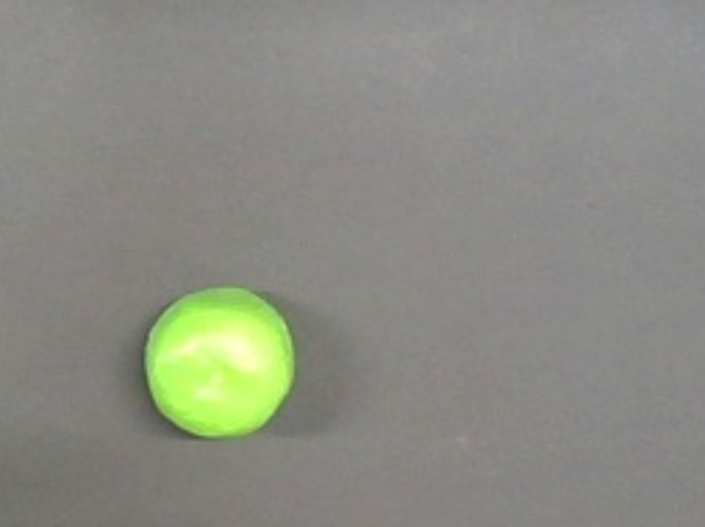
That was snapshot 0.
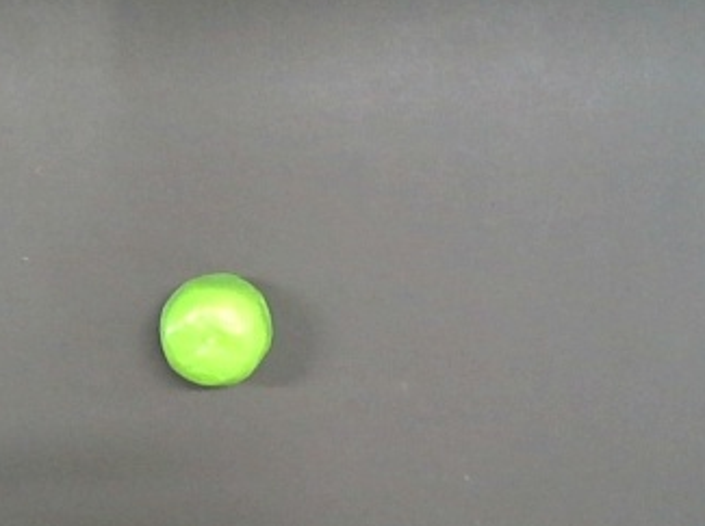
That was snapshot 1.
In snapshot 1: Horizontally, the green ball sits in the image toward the left.
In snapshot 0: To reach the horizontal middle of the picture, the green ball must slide right.
